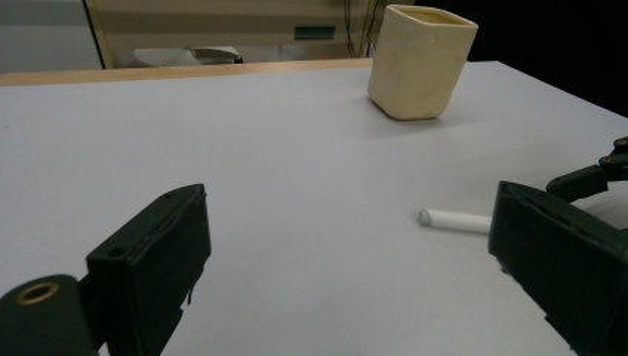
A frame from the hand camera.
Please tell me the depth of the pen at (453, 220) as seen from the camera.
Depth: 9.5 inches.
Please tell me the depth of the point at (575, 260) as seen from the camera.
Depth: 2.6 inches.
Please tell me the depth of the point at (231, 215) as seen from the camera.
Depth: 8.9 inches.
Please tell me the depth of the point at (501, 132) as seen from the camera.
Depth: 15.3 inches.
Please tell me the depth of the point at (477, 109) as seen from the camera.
Depth: 17.2 inches.
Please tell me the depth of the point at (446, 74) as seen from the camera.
Depth: 13.6 inches.
